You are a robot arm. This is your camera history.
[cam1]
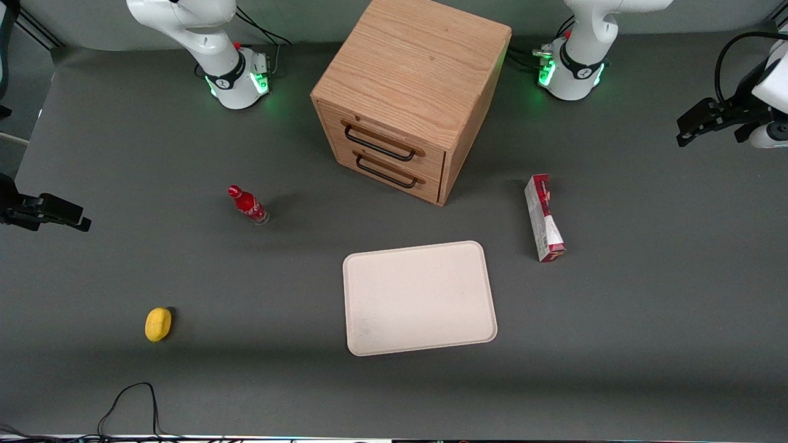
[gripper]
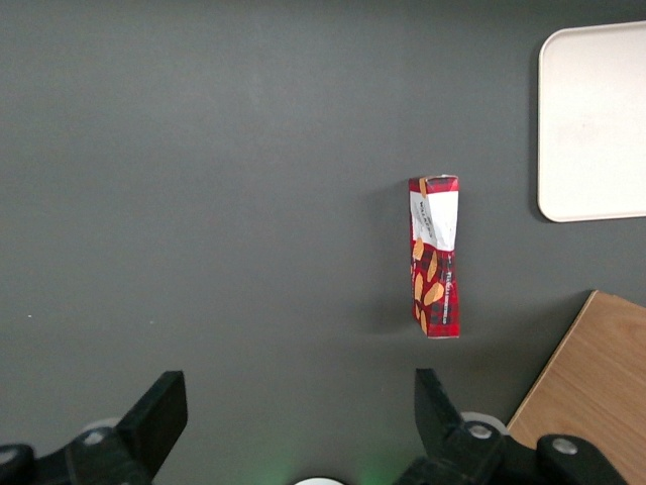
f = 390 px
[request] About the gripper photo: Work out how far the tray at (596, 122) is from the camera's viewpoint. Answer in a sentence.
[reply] In camera coordinates, the tray at (596, 122) has a depth of 56.2cm.
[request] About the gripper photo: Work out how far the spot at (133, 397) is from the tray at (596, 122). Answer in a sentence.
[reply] The 3D distance between the spot at (133, 397) and the tray at (596, 122) comes to 83.8cm.
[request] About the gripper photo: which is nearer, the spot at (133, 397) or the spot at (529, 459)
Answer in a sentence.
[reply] Of the spot at (133, 397) and the spot at (529, 459), the lower depth value goes to the spot at (529, 459).
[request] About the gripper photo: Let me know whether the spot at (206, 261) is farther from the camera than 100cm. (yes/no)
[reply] No
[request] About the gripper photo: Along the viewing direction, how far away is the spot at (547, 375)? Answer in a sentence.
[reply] The spot at (547, 375) is at a depth of 60.6cm.
